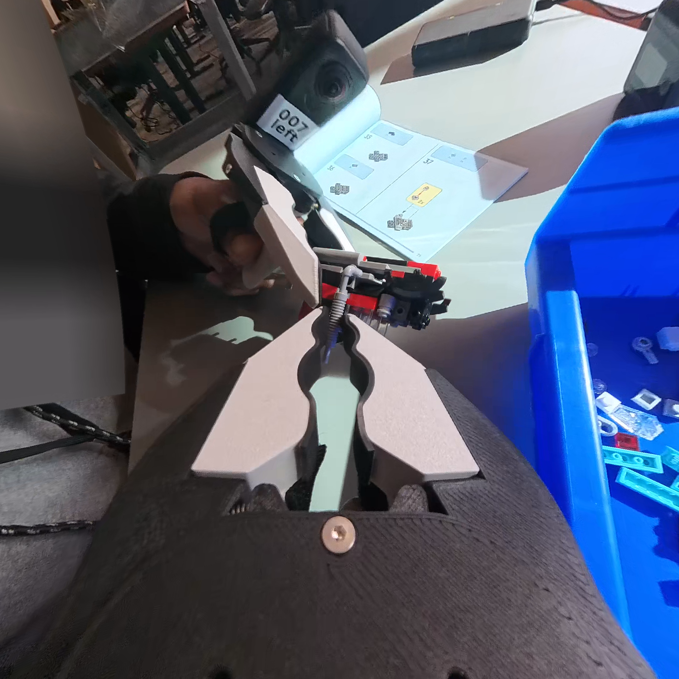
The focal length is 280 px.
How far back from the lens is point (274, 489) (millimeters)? 61 millimeters
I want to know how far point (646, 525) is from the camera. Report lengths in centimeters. 13.0 centimeters
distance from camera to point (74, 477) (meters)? 0.205 meters
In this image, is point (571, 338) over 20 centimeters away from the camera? No
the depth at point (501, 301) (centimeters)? 20.2 centimeters
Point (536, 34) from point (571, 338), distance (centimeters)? 40.8 centimeters
